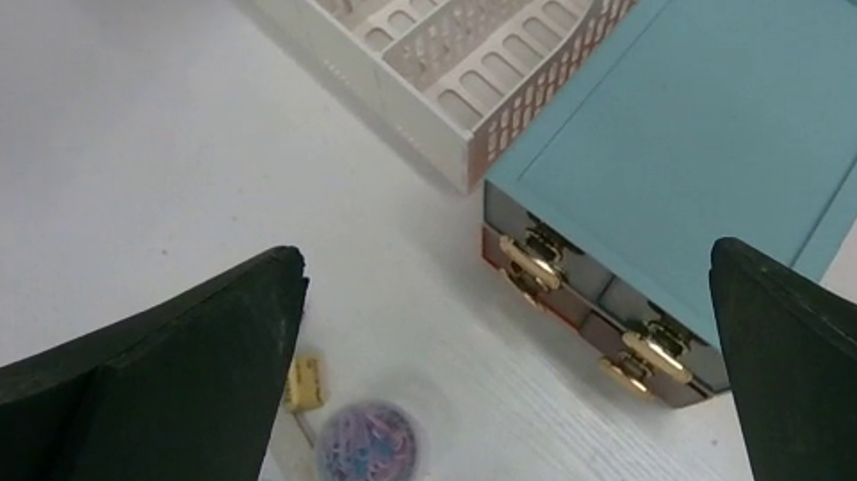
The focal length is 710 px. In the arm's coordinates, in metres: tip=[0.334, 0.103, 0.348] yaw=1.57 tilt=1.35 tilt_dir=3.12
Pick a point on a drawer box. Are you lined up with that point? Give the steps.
Drawer box: at (743, 109)
Where the gripper would land if lowered straight down: (475, 438)
Offset right in the picture ≈ 0.136 m
Offset up in the picture ≈ 0.148 m
Picture right, in the arm's axes = (cos(yaw), sin(yaw)) = (cos(1.57), sin(1.57)) = (0.001, 1.000)
Picture up, in the arm's axes = (-sin(yaw), cos(yaw)) = (-1.000, 0.001)
Move = offset right · picture right + offset up · picture up = 0.136 · (0.001, 1.000) + 0.148 · (-1.000, 0.001) = (-0.148, 0.136) m
New position = tip + move = (0.334, 0.103) + (-0.148, 0.136) = (0.186, 0.239) m
Distance to move = √((-0.148)² + 0.136²) = 0.201 m
Lined up (within 0.02 m)? 0.201 ≥ 0.02, so no
